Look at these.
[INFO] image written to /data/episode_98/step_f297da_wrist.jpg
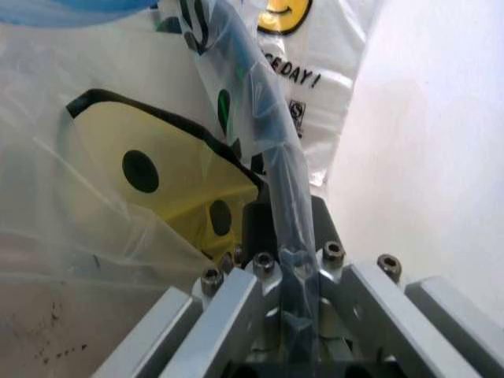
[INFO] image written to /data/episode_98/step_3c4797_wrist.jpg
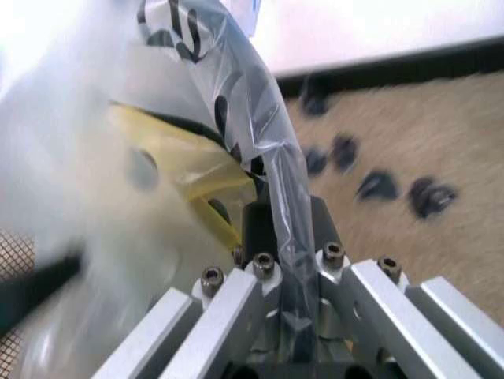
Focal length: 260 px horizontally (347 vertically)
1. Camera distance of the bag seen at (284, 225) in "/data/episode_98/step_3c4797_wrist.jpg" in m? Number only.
0.10
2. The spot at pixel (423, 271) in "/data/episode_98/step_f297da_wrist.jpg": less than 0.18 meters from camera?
No
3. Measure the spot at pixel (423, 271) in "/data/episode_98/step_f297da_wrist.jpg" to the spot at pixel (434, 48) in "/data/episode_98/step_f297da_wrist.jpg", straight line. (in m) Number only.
0.26
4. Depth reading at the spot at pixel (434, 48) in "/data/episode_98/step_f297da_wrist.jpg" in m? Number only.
0.32
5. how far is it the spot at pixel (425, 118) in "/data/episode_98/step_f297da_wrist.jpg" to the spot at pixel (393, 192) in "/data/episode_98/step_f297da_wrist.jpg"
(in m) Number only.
0.09
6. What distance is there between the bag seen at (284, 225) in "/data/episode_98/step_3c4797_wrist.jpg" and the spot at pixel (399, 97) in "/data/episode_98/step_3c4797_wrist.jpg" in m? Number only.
0.44
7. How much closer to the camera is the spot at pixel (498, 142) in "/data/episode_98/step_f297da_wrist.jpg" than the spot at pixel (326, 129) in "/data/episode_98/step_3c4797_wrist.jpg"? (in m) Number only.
0.13
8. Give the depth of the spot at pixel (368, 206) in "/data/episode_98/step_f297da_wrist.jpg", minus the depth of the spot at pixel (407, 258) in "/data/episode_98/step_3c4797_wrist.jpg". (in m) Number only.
0.07
